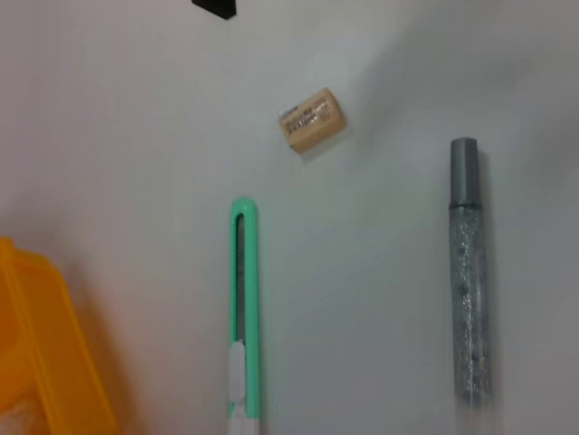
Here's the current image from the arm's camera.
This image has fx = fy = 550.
### What's the real length of the eraser, longest dimension (millimetres)?
33 mm

### Would you mind estimating how wide the eraser is (millimetres)?
23 mm

### For this image, determine the depth of the trash can. (in millimetres)
273 mm

